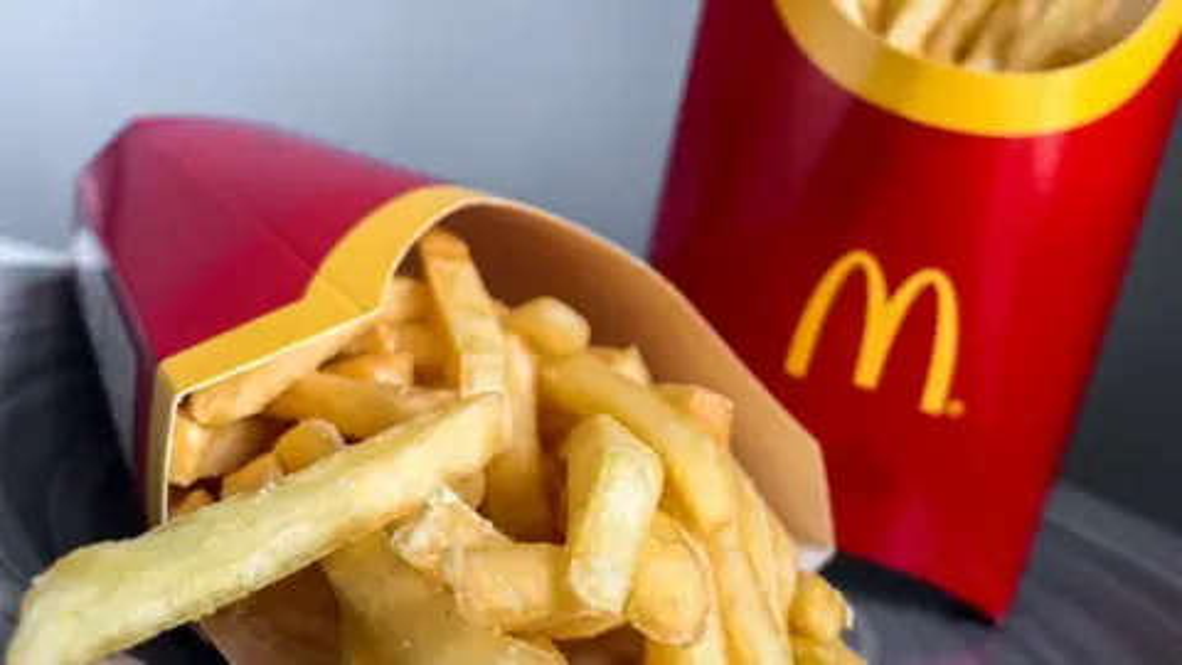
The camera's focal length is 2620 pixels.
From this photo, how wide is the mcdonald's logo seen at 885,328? 1.3 inches
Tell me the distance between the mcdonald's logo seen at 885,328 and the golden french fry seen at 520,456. 4.6 inches
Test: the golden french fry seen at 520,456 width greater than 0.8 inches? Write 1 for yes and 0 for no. 0
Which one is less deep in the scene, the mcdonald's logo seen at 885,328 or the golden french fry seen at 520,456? The golden french fry
